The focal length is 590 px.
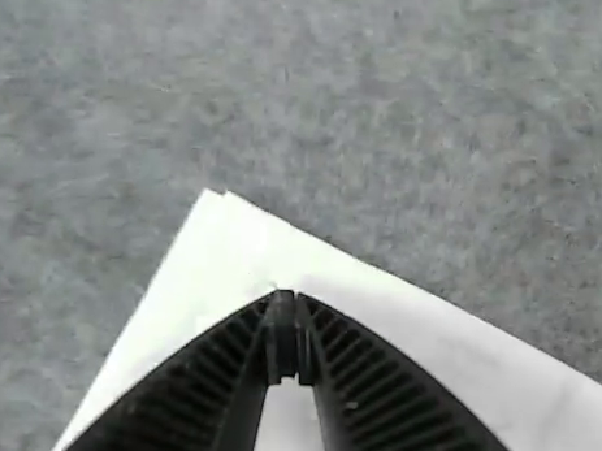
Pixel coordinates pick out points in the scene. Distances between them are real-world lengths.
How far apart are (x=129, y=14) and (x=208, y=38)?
21 mm

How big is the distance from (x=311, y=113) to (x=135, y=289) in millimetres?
64

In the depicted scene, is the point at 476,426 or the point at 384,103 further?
the point at 384,103

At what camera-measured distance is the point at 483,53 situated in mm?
168

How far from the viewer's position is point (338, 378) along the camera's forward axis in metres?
0.10

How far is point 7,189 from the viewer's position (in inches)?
5.77

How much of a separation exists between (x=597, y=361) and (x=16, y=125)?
16.4 centimetres

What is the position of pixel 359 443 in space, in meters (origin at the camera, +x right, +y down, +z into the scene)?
(0.008, 0.031, 0.086)

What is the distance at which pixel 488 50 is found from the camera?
0.17 m

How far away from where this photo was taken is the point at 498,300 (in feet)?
0.52

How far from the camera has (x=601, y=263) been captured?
0.542ft

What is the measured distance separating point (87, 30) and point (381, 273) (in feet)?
0.33

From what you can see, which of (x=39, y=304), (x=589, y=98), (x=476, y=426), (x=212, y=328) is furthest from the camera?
(x=589, y=98)

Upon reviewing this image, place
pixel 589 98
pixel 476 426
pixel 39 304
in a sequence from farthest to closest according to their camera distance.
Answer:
1. pixel 589 98
2. pixel 39 304
3. pixel 476 426

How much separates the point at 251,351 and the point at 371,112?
0.260ft

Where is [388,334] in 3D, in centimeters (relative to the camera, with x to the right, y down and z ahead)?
(2.2, 2.7, 14.9)

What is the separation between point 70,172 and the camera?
0.488 feet

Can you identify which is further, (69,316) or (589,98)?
(589,98)

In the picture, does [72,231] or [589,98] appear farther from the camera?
[589,98]

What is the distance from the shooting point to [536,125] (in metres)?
0.17

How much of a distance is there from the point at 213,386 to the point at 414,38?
11.3cm

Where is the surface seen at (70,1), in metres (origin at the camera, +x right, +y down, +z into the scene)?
(-0.060, -0.058, 0.155)

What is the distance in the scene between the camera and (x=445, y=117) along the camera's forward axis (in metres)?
0.16
